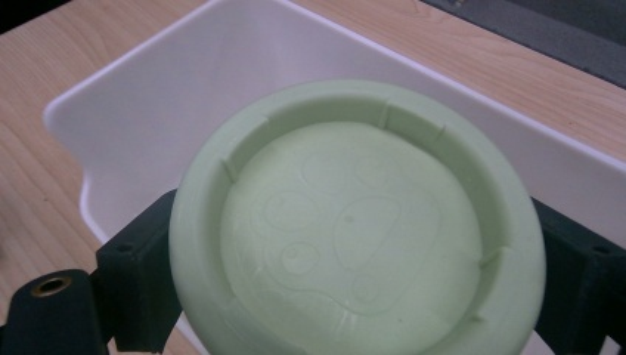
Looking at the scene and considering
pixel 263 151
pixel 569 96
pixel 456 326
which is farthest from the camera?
pixel 569 96

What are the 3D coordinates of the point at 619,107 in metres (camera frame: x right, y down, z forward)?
(0.234, -0.053, 0.244)

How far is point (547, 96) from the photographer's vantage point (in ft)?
0.826

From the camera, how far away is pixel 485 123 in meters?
0.137

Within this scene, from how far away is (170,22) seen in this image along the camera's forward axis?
0.308 m

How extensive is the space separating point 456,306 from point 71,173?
0.260 metres

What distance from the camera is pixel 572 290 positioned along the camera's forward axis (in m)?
0.063

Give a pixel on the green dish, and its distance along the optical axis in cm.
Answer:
[355, 228], 7.2 cm

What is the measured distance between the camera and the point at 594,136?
23.3 centimetres

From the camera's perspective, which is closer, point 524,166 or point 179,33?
point 524,166

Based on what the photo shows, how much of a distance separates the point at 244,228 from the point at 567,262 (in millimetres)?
67

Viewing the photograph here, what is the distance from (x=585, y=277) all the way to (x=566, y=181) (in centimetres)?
9.0

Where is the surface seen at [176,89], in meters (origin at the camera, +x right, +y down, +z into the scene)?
(-0.075, -0.048, 0.176)

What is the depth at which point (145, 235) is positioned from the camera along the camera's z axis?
6.5 centimetres

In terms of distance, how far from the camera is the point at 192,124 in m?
0.198

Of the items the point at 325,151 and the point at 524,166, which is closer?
the point at 325,151

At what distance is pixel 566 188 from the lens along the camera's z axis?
0.134 m

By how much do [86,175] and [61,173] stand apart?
0.095 m
